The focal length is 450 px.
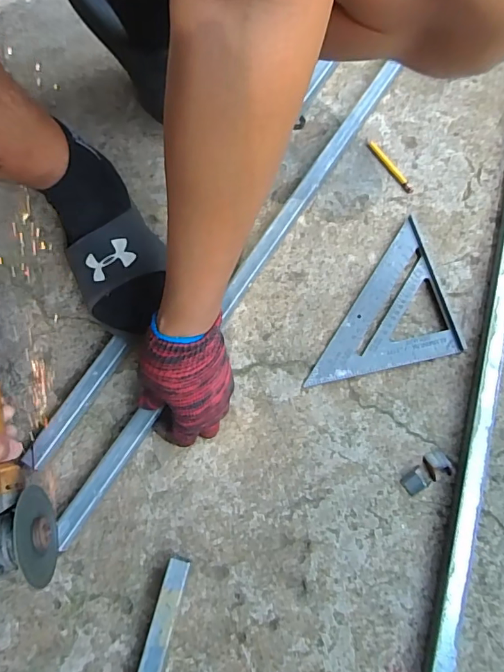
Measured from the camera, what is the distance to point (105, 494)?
464mm

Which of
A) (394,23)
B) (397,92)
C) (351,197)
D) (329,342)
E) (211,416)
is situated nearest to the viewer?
(394,23)

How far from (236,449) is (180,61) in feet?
1.169

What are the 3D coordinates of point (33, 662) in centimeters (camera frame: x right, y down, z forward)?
(-20.3, 30.3, 41.8)

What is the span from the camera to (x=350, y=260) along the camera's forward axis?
550mm

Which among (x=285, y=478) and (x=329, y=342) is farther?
(x=329, y=342)

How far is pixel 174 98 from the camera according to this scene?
10.68 inches

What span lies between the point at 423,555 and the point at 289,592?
0.134 meters

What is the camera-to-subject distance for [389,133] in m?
0.614

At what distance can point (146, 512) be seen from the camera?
1.518 feet

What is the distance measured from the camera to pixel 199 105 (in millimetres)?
256

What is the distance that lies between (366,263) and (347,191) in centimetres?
10.7

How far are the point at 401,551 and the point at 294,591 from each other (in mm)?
111

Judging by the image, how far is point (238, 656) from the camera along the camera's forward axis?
16.28 inches

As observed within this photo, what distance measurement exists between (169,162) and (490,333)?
384 mm

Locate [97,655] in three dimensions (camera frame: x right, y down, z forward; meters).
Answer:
(-0.143, 0.296, 0.418)

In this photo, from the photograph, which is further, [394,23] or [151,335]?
[151,335]

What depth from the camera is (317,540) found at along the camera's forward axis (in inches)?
17.51

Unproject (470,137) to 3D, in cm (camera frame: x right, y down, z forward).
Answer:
(29.5, -26.8, 60.8)

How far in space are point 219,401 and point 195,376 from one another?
0.152 ft

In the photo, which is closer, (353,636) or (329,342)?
(353,636)

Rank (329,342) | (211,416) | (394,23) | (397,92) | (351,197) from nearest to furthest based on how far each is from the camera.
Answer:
(394,23) → (211,416) → (329,342) → (351,197) → (397,92)

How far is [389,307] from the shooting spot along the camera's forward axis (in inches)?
20.59
